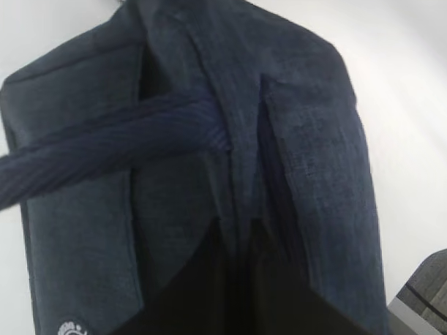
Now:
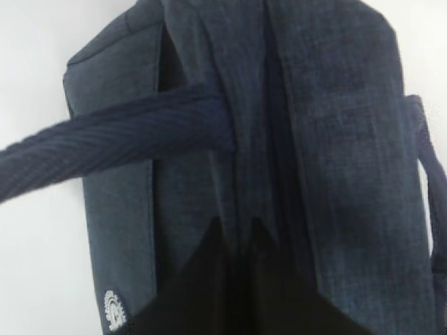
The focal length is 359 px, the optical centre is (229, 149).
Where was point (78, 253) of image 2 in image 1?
[17, 297]
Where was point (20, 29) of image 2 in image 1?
out of view
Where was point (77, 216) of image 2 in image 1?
[16, 258]
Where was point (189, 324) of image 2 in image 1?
on the gripper
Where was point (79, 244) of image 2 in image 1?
[17, 288]
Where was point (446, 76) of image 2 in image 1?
[370, 110]
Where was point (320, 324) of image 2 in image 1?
on the gripper
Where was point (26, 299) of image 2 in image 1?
out of view
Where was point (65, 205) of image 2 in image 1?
[2, 248]
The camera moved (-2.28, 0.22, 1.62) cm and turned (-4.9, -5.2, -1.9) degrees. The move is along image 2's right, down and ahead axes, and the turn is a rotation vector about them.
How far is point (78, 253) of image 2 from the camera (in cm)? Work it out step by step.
In image 1: (17, 297)
Lens distortion: small
Corrected for the turn = (17, 297) rotated by (4.9, 5.2, 1.9) degrees = (60, 250)
Parallax in x = 60 − 78 = -18 px
Pixels from centre = 60 − 229 = -169 px
Depth = (focal length × move right − pixels from centre × move ahead) ÷ parallax = (359 × (-2.28) − (-169) × 1.62) ÷ (-18) = (-818.52 − (-273.78)) ÷ (-18) = -544.74 ÷ (-18) = 30.3 cm
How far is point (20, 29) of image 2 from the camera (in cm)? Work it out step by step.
In image 1: out of view, so can't triangulate
Depth ≈ 28.1 cm
